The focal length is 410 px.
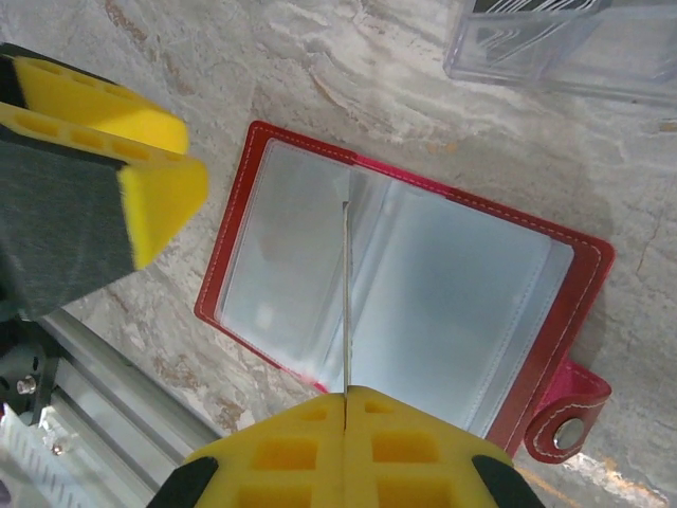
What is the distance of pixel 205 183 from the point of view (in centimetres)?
15.1

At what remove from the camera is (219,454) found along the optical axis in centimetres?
6.5

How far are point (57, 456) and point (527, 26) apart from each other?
15.38 inches

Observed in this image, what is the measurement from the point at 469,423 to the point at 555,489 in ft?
0.120

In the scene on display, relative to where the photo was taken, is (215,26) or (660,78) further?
(215,26)

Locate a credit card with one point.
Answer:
[346, 297]

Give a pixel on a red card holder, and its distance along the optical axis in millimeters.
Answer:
[455,287], 154 millimeters

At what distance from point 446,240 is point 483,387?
0.055 m

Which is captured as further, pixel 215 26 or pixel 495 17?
pixel 215 26

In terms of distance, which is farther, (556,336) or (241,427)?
(241,427)

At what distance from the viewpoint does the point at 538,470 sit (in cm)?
14.7

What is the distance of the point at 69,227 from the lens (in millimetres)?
115

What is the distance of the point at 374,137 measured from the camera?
174mm

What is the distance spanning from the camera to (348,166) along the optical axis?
17.7 cm

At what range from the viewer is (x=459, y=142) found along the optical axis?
0.157m

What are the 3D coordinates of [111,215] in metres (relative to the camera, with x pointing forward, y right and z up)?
(0.119, -0.066, 0.011)

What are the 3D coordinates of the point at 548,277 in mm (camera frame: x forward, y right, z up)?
(136, 69, -8)

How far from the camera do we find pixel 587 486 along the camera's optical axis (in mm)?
140

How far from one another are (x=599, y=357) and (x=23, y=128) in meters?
0.185
